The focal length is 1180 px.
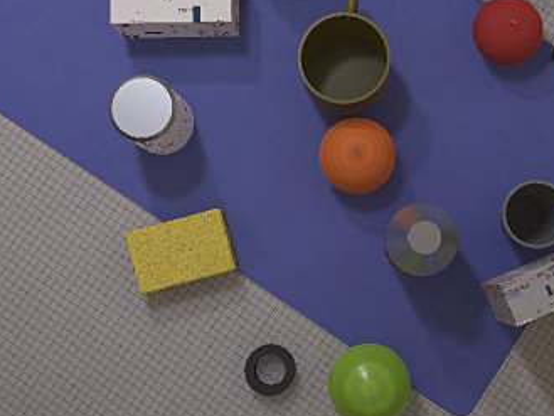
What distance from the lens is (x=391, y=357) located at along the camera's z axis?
3.851 feet

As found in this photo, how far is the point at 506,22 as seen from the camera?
1.176 m

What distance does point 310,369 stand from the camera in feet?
4.062

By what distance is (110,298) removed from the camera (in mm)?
1258

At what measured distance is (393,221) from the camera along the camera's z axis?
1113 mm

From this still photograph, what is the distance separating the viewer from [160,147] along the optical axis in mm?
1199

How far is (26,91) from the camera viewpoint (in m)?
1.278

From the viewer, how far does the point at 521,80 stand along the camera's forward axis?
1239 millimetres

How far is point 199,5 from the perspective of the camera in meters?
1.194

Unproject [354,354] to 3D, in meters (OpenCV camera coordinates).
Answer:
(0.077, 0.145, 1.176)
